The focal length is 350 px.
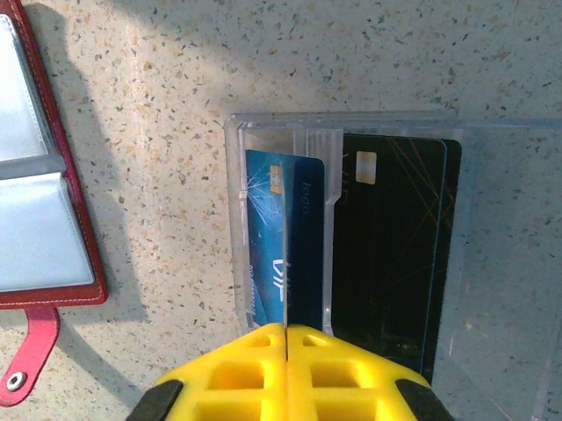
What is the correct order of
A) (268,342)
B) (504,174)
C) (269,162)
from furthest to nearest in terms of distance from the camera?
(504,174) → (269,162) → (268,342)

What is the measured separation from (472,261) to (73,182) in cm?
20.3

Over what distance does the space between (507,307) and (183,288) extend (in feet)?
0.543

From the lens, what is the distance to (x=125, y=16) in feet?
0.500

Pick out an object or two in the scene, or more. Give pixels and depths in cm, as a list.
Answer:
- blue card [298, 245]: 12.1 cm
- black card [385, 245]: 11.7 cm

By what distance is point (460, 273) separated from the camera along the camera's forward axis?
0.164m

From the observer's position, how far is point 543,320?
16.5cm

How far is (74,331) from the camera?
0.209 m

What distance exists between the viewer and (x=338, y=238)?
0.420 ft

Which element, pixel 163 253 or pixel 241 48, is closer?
pixel 241 48

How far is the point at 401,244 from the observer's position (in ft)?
0.369

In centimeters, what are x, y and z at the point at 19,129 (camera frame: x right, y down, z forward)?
(-12.7, -4.1, 16.5)

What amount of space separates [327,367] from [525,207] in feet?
0.435

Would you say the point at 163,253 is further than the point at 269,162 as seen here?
Yes

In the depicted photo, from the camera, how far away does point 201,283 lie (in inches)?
7.33

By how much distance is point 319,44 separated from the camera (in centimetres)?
14.5

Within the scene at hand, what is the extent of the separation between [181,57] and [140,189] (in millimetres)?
67

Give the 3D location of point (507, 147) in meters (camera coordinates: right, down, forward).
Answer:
(0.097, -0.028, 0.146)
